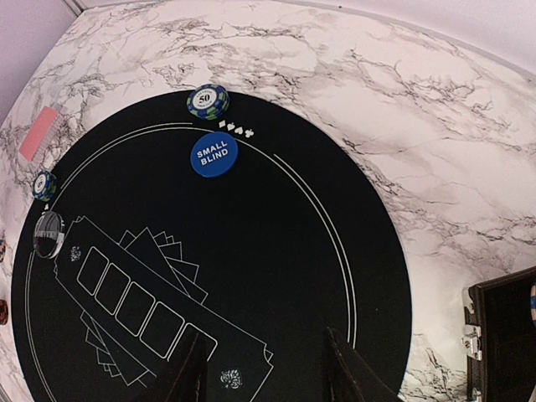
Quick one: tapping the pink card seen at 47,117 to move it farther from the blue small-blind disc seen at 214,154. left or right side, as seen in the image?
Answer: right
Which direction, right or left, in the image should the blue small-blind disc be carried to place it onto the pink card seen at 47,117?
Answer: left
